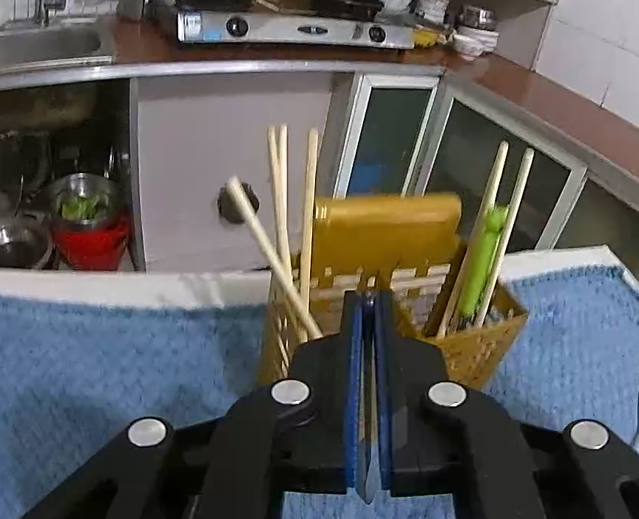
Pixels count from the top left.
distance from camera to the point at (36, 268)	42 in
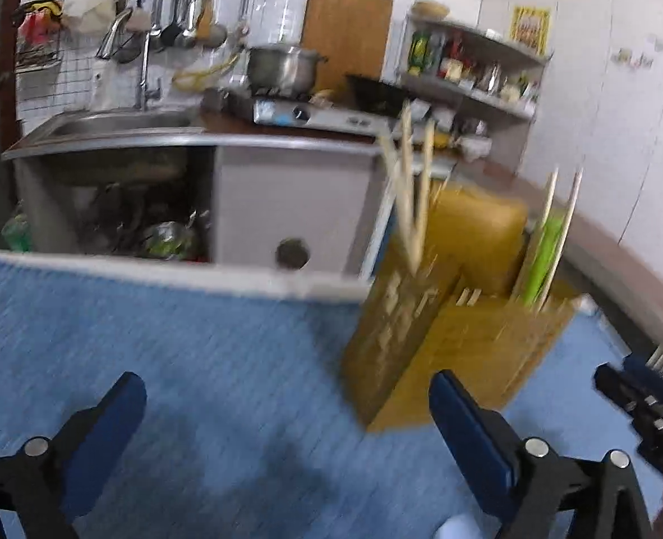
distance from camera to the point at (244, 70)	49 in
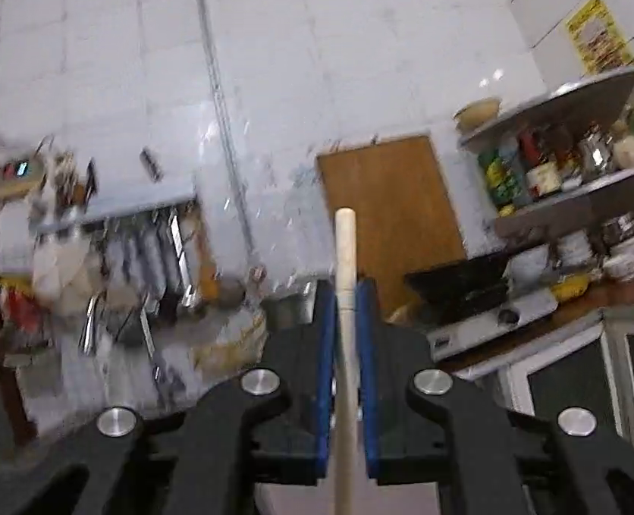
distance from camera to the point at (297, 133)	62 in
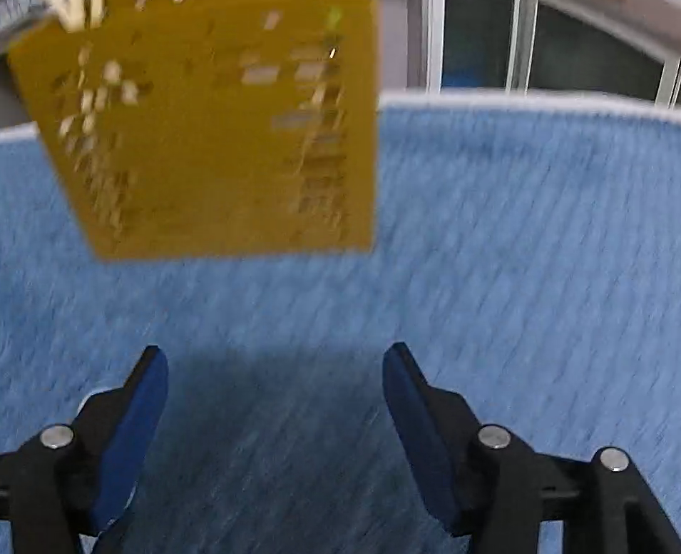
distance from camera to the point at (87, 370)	7 in
